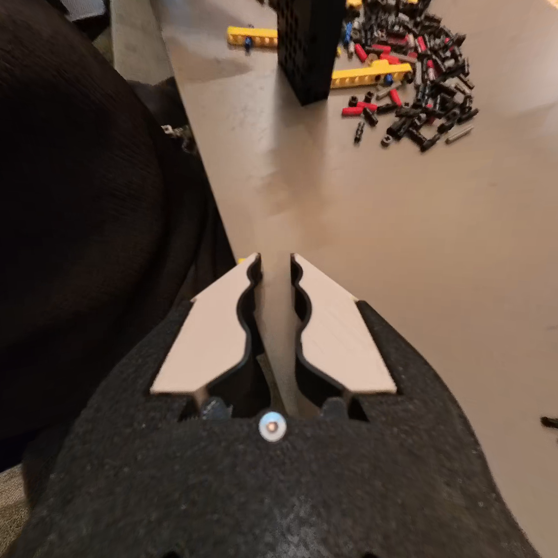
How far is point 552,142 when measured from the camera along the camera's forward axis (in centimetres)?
18.2

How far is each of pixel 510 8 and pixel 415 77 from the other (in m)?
0.129

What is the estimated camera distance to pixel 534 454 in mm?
134

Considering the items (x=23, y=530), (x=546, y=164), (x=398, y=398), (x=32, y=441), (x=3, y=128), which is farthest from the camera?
(x=32, y=441)

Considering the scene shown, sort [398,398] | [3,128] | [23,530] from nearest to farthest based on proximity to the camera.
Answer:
[23,530], [398,398], [3,128]

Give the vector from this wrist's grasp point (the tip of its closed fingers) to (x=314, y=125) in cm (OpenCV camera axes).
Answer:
(2.9, -11.0, 3.6)

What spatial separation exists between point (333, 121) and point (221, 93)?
3.80 inches

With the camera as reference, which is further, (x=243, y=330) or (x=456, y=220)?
(x=456, y=220)

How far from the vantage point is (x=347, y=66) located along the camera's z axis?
203 millimetres

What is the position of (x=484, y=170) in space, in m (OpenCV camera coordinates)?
(0.156, -0.082, 0.178)

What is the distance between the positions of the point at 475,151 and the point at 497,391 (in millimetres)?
173

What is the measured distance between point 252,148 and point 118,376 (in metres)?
0.178

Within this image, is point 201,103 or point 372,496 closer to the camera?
point 372,496

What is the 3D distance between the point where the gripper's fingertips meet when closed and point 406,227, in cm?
9.5

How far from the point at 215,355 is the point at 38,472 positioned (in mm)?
270

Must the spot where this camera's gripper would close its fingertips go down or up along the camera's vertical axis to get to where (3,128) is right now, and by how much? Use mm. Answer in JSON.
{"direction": "up", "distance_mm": 67}

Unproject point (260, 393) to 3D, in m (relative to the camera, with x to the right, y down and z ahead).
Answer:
(-0.012, 0.075, 0.153)

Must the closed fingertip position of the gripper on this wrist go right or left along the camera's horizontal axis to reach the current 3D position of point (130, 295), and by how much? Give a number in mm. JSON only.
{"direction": "left", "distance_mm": 120}

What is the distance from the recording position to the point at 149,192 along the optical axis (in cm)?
19.6

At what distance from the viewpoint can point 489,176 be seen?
0.176m

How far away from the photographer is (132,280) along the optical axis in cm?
18.6

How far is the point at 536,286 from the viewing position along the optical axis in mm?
157

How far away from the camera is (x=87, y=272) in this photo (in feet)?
0.544

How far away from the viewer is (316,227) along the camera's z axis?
168mm

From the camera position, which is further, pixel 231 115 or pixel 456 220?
pixel 231 115

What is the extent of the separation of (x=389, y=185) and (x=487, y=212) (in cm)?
7.2

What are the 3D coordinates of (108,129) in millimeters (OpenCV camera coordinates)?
(-127, -111, 174)
